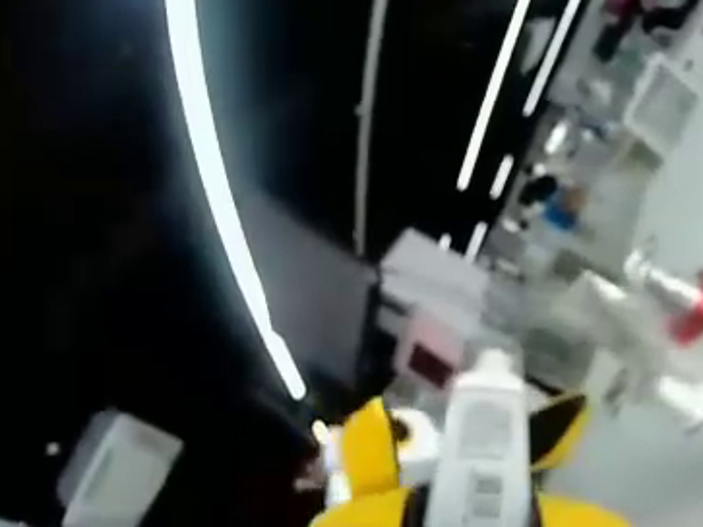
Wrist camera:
Question: Which is nearer to the camera, would you say: point (x=285, y=124) or point (x=430, y=254)?
Answer: Point (x=285, y=124)

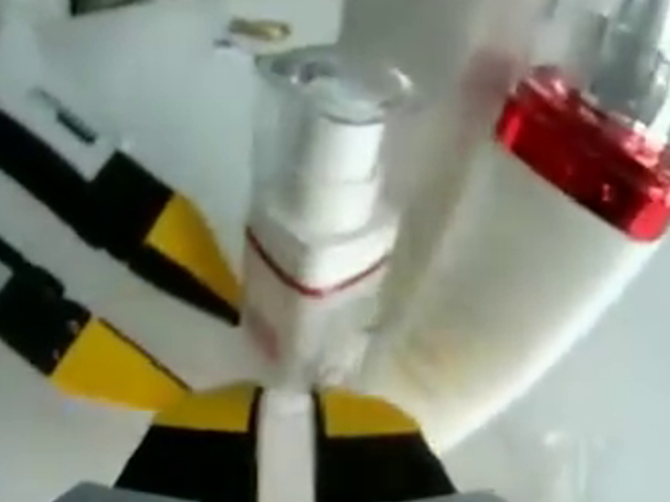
Question: Which is nearer to the camera, would you say: point (x=134, y=332) or point (x=511, y=341)?
Answer: Point (x=511, y=341)

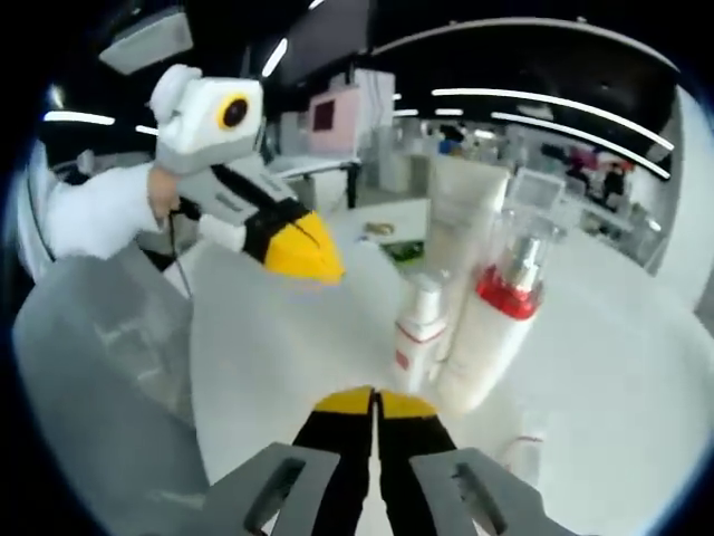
Question: Which is nearer to the camera, would you say: point (x=347, y=345) or point (x=476, y=108)?
Answer: Point (x=347, y=345)

